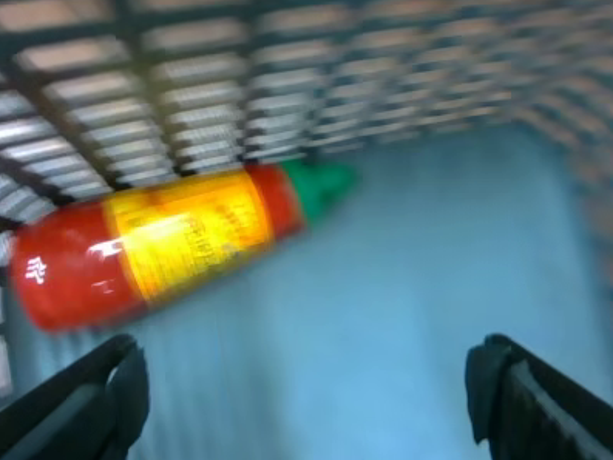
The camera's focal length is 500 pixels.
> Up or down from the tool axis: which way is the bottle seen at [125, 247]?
Down
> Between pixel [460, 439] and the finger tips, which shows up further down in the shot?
Pixel [460, 439]
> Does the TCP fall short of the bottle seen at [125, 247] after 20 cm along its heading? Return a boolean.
False
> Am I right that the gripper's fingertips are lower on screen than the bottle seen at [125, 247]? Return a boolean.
True
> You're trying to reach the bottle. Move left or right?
Left
